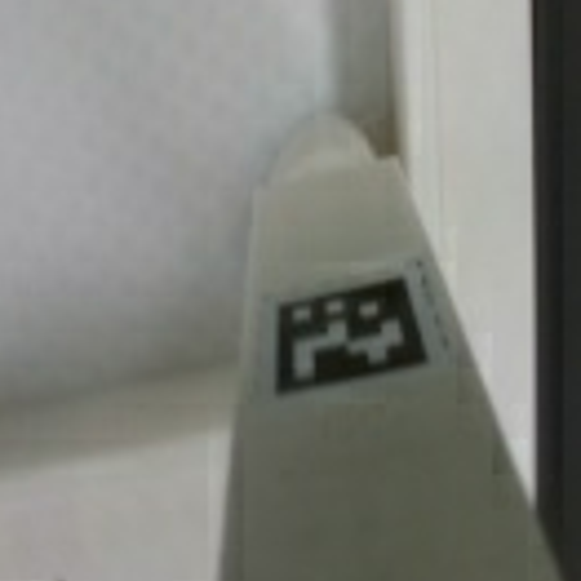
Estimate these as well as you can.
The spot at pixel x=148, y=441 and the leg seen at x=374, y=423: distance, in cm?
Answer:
Roughly 10.2 cm
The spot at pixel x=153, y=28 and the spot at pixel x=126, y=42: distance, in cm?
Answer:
Roughly 0.7 cm
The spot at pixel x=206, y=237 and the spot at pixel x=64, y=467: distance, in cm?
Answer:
Roughly 4.8 cm
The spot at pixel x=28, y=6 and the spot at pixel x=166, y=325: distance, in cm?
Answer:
Roughly 5.7 cm
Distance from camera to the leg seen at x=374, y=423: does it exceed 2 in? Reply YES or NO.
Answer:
YES
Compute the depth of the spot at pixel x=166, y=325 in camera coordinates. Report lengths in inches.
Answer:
Roughly 7.5 in
